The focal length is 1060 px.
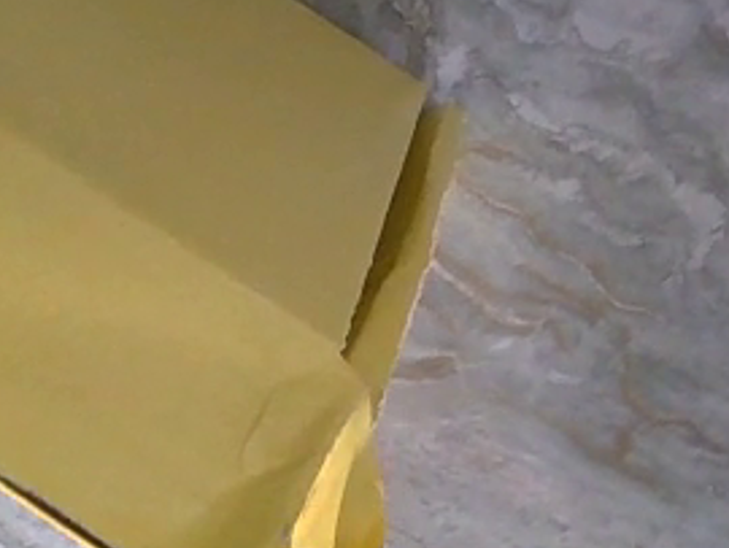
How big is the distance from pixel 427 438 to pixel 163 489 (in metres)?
0.17

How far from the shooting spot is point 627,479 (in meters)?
0.26

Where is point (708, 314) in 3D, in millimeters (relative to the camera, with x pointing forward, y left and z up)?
(240, -75, -9)

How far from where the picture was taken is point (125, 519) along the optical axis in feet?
0.31

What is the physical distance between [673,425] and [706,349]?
0.02 meters

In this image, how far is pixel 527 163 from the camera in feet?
0.76

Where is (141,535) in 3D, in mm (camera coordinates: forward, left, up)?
(93, 20, -23)

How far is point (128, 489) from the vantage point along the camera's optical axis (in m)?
0.10

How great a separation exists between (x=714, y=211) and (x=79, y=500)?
17.3 cm

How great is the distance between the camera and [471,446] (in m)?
0.26

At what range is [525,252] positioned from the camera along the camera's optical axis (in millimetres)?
239

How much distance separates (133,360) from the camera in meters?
0.10

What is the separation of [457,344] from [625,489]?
0.05 m

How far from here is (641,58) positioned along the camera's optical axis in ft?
0.73

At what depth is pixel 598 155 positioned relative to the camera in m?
0.23

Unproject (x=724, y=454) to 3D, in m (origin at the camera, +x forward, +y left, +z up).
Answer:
(0.251, -0.081, -0.041)
